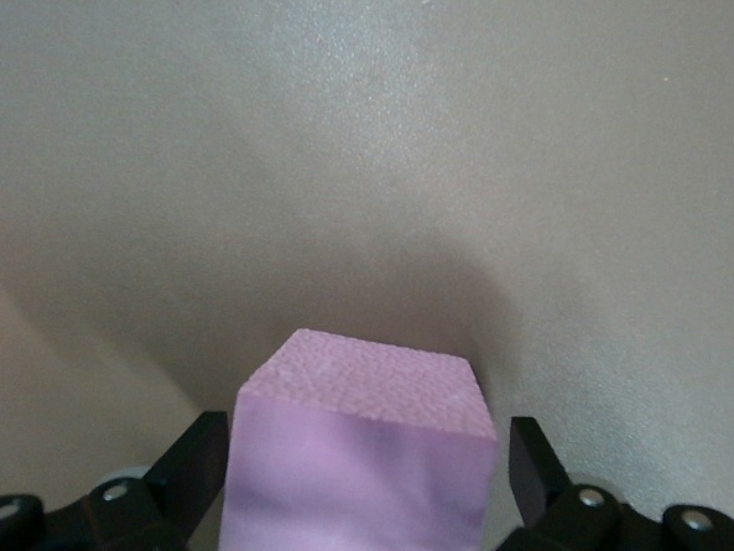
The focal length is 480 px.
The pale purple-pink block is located 6.2 cm from the end effector's fingertips.
